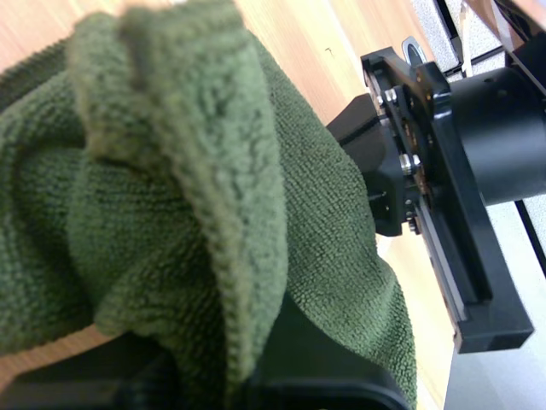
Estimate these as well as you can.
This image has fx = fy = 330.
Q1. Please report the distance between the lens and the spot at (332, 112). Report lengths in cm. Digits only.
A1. 25.1

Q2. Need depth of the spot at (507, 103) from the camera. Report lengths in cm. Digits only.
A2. 13.9

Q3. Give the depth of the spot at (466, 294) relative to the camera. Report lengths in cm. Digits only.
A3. 12.8

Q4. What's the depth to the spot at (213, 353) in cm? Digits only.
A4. 7.2

